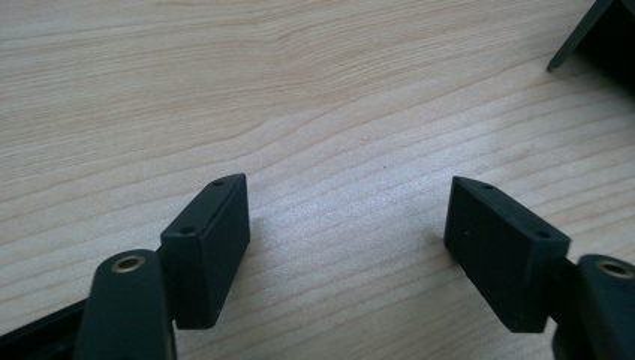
Q: Estimate the camera's range to the surface at 518,327.
A: about 6.8 cm
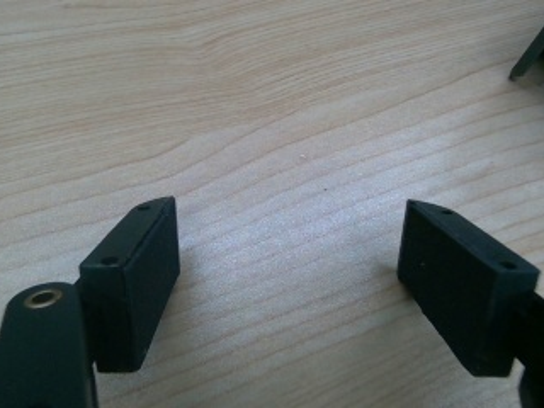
Q: Estimate the camera's range to the surface at 454,170.
A: about 13.0 cm
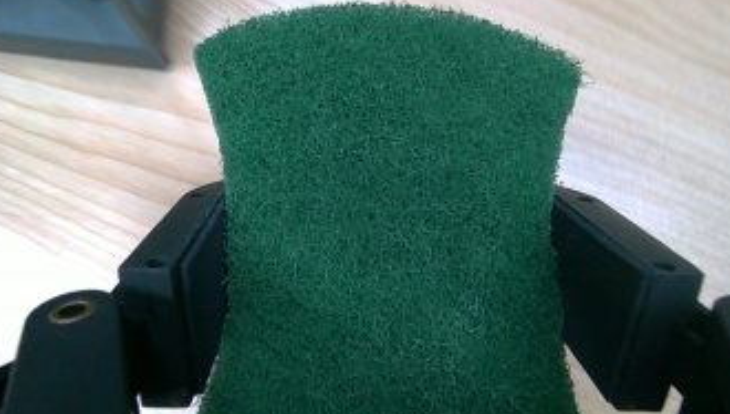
Q: Estimate the camera's range to the green scouring sponge @ 388,209.
A: about 7.8 cm
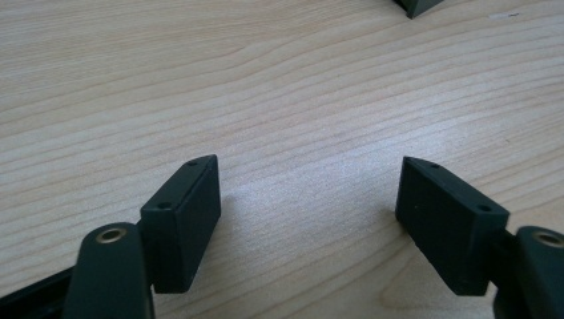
Q: Estimate the camera's range to the surface at 221,270.
A: about 9.8 cm
